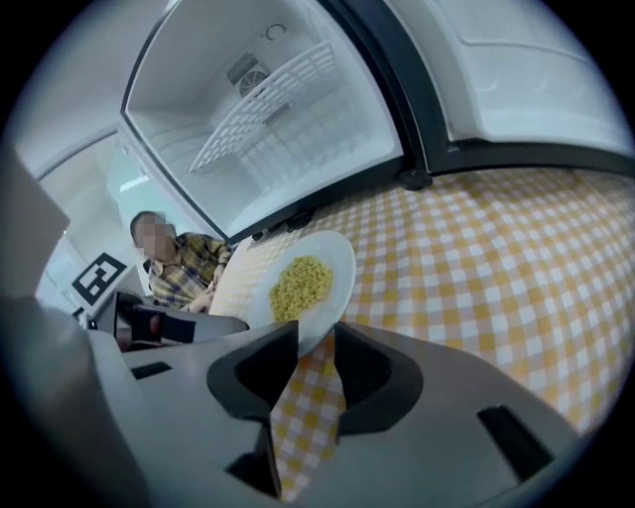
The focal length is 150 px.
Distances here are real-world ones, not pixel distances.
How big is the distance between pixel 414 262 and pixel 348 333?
0.270 ft

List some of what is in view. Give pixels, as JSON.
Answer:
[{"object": "plate", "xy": [333, 260]}]

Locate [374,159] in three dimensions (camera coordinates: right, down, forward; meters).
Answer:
(0.076, -0.120, 0.174)

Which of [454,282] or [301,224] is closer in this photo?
[454,282]

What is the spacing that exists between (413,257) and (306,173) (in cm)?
31.4

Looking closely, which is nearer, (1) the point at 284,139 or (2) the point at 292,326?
(2) the point at 292,326

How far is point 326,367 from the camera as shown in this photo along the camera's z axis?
0.319 feet

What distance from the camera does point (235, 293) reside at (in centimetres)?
26.2

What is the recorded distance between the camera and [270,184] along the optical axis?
429 mm

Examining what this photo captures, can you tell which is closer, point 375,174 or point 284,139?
point 375,174

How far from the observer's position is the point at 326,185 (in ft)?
0.68

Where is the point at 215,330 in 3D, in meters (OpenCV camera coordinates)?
(-0.086, 0.069, 0.104)

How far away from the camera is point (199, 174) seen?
10.66 inches

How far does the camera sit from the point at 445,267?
0.319 ft

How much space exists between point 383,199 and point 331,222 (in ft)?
0.28

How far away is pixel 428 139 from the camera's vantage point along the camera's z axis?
104 mm

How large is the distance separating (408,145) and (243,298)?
0.33 m

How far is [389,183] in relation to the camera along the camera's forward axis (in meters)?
0.21
